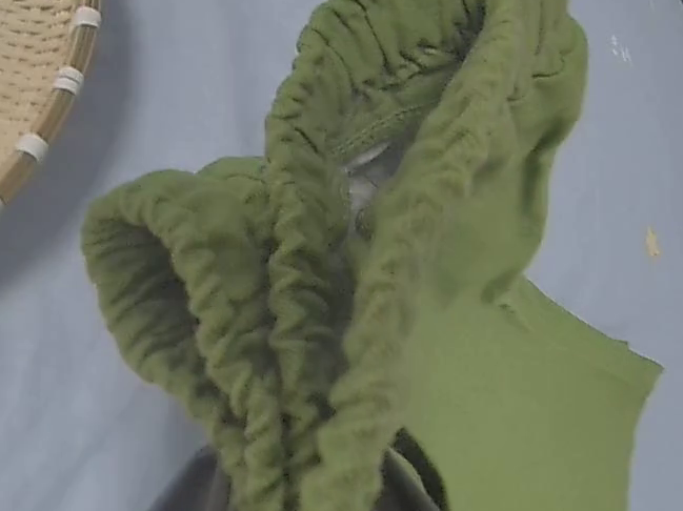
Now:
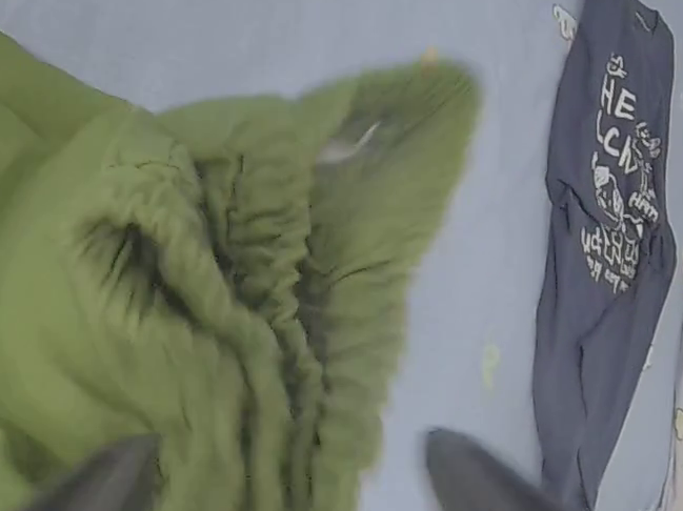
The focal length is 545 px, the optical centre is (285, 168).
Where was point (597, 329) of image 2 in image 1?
out of view
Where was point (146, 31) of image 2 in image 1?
[537, 261]
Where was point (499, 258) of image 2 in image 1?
out of view
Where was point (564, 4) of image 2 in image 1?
out of view
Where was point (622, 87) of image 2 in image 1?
out of view
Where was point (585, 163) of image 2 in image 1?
out of view
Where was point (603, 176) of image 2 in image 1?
out of view
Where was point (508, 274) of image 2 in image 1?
out of view
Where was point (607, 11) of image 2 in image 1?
out of view
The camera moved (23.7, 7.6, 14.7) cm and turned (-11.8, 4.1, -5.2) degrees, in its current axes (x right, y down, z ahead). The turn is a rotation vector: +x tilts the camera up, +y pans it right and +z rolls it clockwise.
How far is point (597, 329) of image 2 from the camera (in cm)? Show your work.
Match in image 1: out of view, so can't triangulate
Depth ~ 50.7 cm
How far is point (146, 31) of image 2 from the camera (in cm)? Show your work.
Match in image 1: (537, 261)
Lens distortion: too large to triangulate
Depth ~ 27.6 cm
